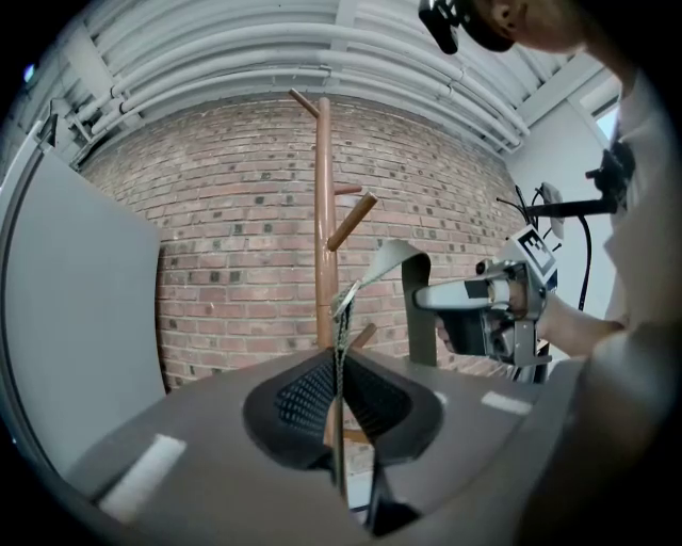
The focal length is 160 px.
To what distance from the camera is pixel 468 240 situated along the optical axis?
72.6 centimetres

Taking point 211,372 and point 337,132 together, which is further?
point 337,132

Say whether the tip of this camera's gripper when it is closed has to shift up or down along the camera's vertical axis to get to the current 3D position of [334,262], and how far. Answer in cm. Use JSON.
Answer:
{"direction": "up", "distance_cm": 6.7}

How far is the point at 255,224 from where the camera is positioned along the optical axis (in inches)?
21.17

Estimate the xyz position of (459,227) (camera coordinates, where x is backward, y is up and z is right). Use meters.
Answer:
(-0.726, 0.239, 0.636)

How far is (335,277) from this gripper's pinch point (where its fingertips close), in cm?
11.9

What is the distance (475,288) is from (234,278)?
62.0 cm

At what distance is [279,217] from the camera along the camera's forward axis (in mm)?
558

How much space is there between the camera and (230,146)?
1.843ft

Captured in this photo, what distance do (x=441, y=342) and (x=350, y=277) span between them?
50.8 centimetres

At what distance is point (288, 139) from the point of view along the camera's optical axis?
0.619 m

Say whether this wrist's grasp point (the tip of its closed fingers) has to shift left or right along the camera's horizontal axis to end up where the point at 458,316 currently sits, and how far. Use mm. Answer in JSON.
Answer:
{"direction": "right", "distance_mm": 121}

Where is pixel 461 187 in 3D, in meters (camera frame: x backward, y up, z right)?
(-0.797, 0.536, 0.762)

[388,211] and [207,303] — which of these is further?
[388,211]

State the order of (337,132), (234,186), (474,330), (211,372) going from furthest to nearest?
(337,132), (234,186), (211,372), (474,330)

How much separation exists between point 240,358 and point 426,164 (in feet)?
4.206

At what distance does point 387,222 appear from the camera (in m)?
0.635

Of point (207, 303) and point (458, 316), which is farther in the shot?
point (207, 303)

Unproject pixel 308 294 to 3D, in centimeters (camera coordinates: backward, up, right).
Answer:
(-53.8, -7.7, -10.9)

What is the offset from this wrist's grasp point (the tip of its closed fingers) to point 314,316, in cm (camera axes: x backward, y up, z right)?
(-42.2, -9.6, -9.5)

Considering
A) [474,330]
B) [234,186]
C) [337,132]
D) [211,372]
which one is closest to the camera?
[474,330]

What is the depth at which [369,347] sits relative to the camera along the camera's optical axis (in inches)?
21.64

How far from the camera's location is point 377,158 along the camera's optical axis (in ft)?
2.260

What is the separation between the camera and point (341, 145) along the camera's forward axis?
26.06 inches

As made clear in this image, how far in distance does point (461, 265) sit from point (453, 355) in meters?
0.441

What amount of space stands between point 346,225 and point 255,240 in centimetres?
45.9

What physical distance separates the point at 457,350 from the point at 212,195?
85.8 centimetres
